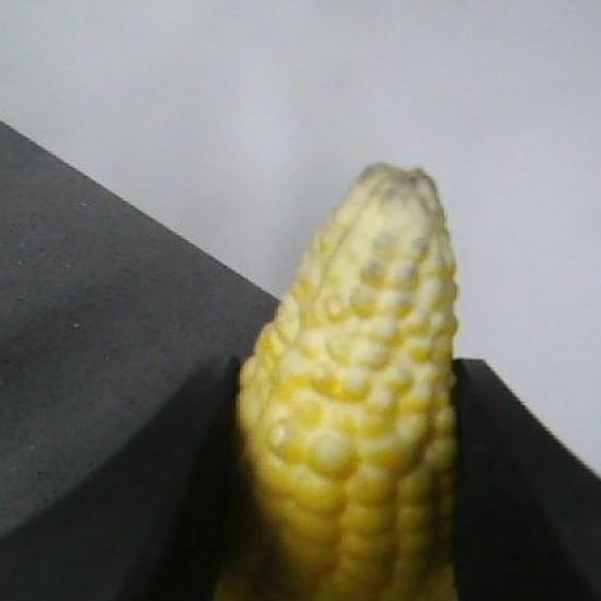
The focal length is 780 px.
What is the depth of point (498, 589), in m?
0.09
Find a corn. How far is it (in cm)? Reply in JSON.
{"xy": [344, 383], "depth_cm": 10.0}
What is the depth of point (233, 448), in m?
0.11
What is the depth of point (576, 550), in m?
0.07
